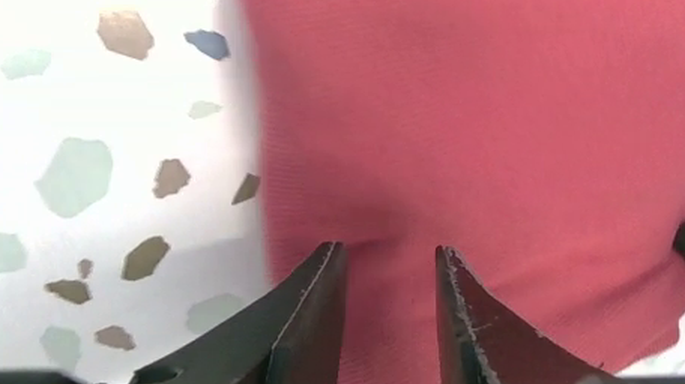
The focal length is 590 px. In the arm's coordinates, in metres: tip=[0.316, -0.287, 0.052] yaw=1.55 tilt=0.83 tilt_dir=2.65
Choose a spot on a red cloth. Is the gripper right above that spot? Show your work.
Red cloth: at (493, 5)
Spot straight below the gripper: (365, 241)
Offset right in the image ≈ 0.042 m
Offset up in the image ≈ 0.067 m
Image right, in the arm's axes = (cos(yaw), sin(yaw)) = (cos(1.55), sin(1.55)) = (0.021, 1.000)
Image up, in the arm's axes = (-sin(yaw), cos(yaw)) = (-1.000, 0.021)
Move = offset right × image right + offset up × image up = 0.042 × (0.021, 1.000) + 0.067 × (-1.000, 0.021) = (-0.066, 0.043) m
Target = tip + move = (0.316, -0.287) + (-0.066, 0.043) = (0.250, -0.244) m
Distance to move = √((-0.066)² + 0.043²) = 0.079 m
Lined up (within 0.02 m)? 0.079 ≥ 0.02, so no
